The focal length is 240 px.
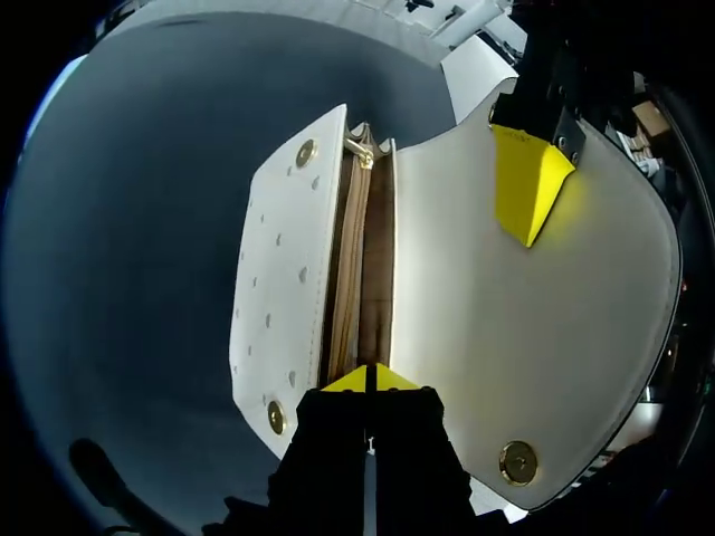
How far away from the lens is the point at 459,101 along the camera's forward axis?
37.3 cm

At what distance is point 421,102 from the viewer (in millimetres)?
343

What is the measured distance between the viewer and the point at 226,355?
0.185 metres

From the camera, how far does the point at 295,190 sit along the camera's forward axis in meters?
0.124

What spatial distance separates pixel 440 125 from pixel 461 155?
0.346 metres

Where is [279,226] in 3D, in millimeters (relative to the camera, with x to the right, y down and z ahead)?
(-53, -30, 129)

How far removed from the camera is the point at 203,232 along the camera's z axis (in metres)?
0.183

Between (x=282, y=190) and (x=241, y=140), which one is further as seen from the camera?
(x=241, y=140)

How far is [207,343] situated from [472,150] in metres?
0.251

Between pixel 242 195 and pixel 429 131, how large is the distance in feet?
1.033

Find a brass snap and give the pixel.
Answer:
(516,460)

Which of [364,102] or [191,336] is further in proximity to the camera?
[364,102]

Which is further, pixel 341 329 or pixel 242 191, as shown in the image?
pixel 242 191

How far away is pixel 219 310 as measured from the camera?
18.7 centimetres

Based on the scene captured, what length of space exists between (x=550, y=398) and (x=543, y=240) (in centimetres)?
6.0

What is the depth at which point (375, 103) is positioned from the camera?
0.959ft

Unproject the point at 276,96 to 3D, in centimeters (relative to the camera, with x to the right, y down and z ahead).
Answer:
(-12.0, -23.3, 22.1)

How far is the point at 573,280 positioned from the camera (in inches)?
2.31
